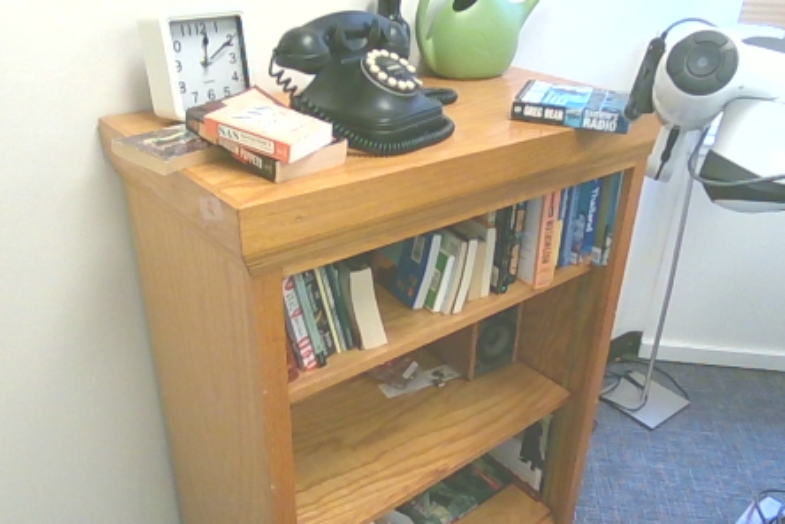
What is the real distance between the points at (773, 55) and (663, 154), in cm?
18.3
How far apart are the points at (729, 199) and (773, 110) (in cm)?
9.9
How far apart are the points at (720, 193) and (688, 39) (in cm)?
16.7
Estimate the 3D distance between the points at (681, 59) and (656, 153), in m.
0.189
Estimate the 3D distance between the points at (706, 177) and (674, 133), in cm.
12.5
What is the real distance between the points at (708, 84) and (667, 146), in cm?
17.0
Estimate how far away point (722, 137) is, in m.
0.770
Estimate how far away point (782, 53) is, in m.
0.730
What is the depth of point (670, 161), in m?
0.901
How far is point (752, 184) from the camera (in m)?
0.739
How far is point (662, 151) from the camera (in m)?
0.902
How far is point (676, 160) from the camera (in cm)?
89.9
